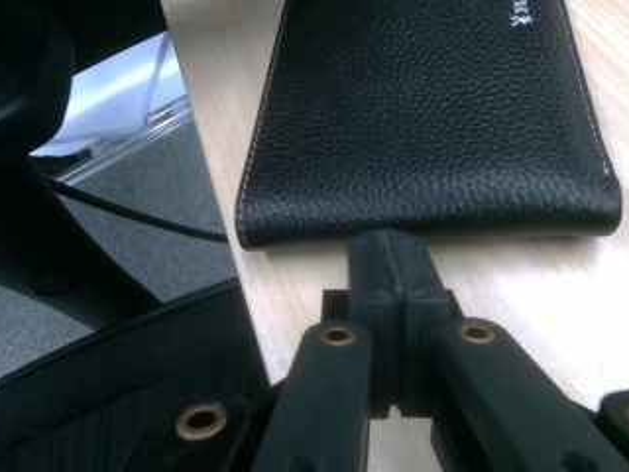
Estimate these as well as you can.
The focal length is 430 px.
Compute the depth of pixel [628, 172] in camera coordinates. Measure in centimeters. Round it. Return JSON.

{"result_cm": 11}

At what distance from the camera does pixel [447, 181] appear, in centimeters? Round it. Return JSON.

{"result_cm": 11}

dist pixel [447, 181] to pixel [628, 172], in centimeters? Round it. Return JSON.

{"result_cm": 5}

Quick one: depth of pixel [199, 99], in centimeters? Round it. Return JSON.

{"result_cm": 18}

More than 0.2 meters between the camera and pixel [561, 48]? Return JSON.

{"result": false}

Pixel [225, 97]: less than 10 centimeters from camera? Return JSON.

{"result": false}

